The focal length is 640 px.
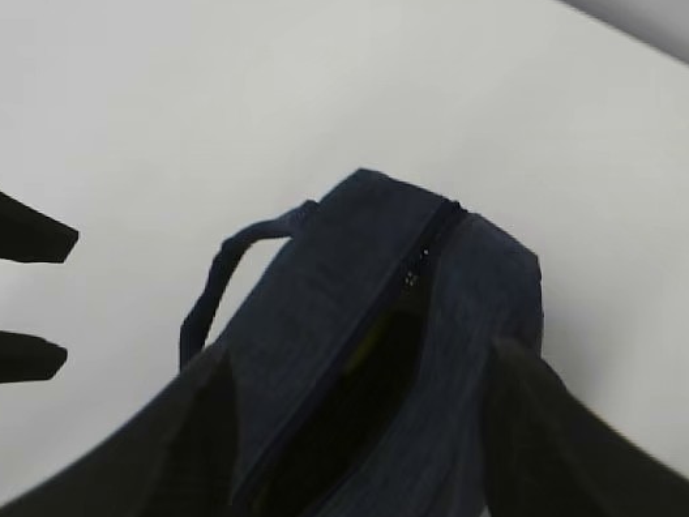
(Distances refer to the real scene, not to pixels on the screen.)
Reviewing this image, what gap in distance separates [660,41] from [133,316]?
1.575 ft

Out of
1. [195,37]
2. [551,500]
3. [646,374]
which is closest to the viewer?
[551,500]

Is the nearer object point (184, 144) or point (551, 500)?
point (551, 500)

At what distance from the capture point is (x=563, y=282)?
46.4cm

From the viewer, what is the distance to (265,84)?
564 mm

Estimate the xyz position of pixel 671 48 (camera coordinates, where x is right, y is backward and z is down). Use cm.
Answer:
(26.2, -50.9, -16.8)

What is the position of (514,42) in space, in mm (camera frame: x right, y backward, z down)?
(139, -521, -177)

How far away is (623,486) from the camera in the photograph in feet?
0.24

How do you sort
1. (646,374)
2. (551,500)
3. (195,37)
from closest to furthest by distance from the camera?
(551,500), (646,374), (195,37)

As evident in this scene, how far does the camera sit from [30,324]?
1.795 feet

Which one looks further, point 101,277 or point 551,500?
point 101,277

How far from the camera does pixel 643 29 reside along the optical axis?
0.51 meters

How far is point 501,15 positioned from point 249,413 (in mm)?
400

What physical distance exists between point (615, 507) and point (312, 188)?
0.47 meters

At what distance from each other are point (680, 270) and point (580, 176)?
0.319 feet

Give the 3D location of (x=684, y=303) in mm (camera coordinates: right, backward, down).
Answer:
(234, -439, 31)

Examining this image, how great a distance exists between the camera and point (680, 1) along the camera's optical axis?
1.513ft

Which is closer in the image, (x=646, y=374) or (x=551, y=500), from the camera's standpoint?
(x=551, y=500)

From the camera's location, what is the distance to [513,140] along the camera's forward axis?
1.642 feet

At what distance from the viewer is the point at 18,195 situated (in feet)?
1.93

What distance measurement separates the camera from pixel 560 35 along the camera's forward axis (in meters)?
0.51

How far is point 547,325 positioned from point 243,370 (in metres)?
0.25
